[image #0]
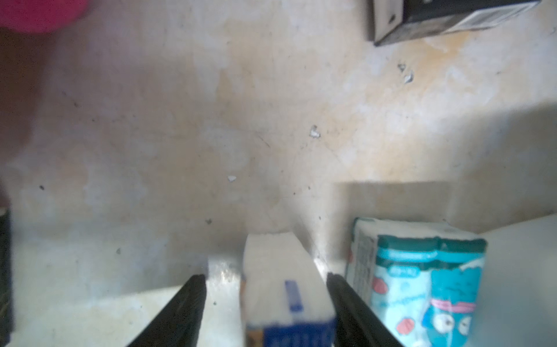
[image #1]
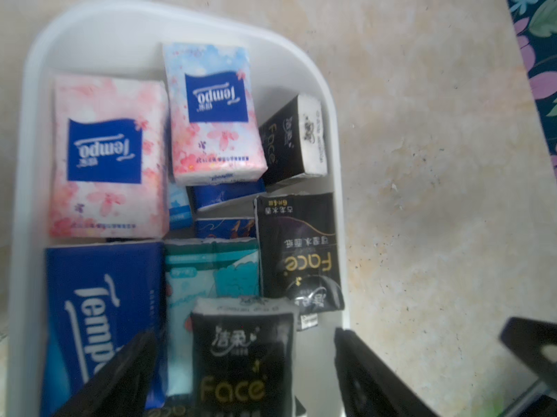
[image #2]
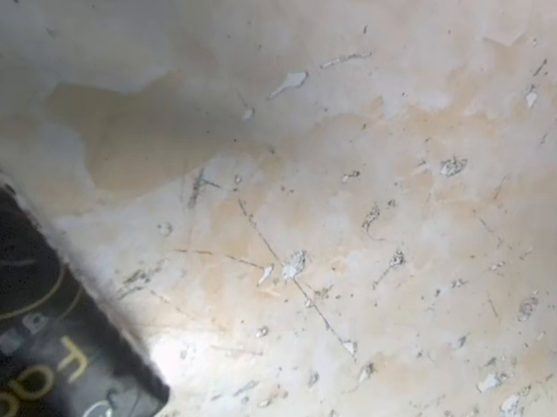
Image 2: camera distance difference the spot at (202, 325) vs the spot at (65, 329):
0.042 metres
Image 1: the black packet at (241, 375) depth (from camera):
0.085 metres
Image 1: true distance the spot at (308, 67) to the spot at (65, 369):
0.197 metres
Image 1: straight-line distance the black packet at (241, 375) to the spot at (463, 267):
0.309 metres
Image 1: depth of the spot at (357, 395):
0.085 metres
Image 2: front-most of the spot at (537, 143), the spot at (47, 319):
the spot at (47, 319)
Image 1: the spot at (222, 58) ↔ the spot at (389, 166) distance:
0.204 metres
